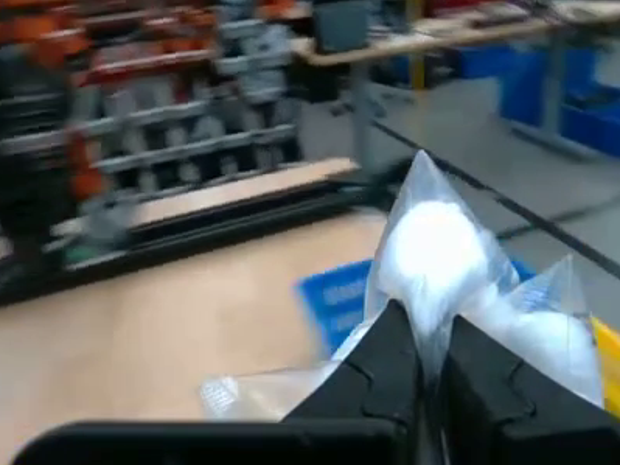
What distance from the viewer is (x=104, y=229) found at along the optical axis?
0.550 meters

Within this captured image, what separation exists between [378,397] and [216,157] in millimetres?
2177

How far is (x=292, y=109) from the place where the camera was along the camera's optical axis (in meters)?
2.136

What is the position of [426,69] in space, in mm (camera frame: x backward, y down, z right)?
(-4012, -1331, 956)

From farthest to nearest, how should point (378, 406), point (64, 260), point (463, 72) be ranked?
point (463, 72)
point (64, 260)
point (378, 406)

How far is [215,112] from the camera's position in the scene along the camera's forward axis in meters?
2.094

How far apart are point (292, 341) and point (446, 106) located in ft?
12.116

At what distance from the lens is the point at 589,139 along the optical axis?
8.712ft

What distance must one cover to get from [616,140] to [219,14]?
6.800ft

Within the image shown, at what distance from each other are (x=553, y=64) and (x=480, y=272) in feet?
9.614

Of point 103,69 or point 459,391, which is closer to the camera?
point 459,391

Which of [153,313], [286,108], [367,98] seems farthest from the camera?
[367,98]

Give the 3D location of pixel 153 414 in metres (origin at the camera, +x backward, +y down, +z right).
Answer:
(-0.353, 0.123, -0.105)

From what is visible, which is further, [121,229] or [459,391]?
[121,229]

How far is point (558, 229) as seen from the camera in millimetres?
2013

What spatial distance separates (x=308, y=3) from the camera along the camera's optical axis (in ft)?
6.525

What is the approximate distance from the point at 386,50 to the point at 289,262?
1.713 metres

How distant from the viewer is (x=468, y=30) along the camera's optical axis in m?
2.175

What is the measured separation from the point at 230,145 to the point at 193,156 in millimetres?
160

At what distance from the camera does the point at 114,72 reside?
6.490ft

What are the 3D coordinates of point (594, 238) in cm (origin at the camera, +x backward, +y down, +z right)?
(-191.5, 2.5, 115.2)

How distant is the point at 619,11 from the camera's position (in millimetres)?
2287
